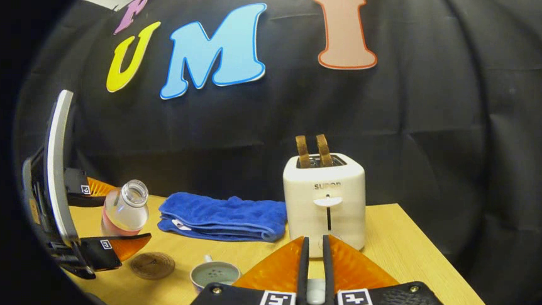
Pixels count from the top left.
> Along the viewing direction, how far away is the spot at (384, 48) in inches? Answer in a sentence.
The spot at (384, 48) sits 16.3 inches from the camera.
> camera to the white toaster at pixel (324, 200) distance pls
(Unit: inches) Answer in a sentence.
The range from the camera to the white toaster at pixel (324, 200) is 10.1 inches.
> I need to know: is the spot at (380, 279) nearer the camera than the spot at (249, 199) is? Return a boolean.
True
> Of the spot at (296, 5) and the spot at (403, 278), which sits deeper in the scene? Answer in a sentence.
In this photo, of the spot at (296, 5) and the spot at (403, 278), the more distant one is the spot at (296, 5).
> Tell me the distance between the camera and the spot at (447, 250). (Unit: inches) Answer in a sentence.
Looking through the camera, the spot at (447, 250) is about 12.6 inches away.
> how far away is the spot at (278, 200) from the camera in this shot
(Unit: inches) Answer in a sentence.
The spot at (278, 200) is at a depth of 20.5 inches.
